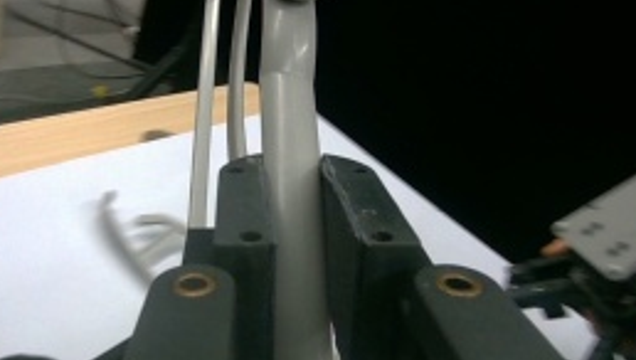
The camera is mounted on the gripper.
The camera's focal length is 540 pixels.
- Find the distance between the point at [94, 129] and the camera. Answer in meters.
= 0.583
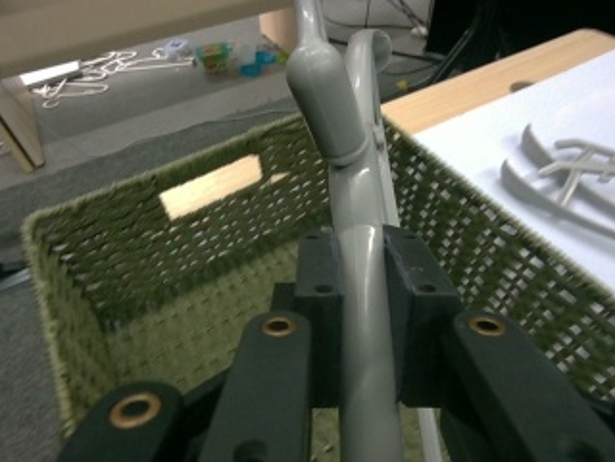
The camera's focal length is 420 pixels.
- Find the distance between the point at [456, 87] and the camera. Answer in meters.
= 0.597
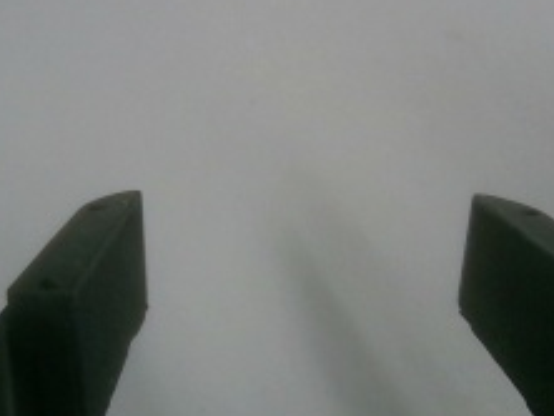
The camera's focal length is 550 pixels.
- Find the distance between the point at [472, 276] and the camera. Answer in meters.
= 0.101
